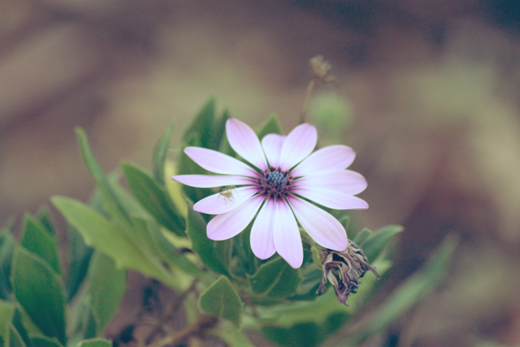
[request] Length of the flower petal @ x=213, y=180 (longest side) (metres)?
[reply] 0.025 meters
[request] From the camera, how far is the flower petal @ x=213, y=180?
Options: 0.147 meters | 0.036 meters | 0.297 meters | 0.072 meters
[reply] 0.147 meters
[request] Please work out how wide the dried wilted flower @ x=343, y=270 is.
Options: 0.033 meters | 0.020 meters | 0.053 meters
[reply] 0.020 meters
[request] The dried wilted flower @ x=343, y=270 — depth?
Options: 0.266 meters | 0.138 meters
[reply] 0.138 meters
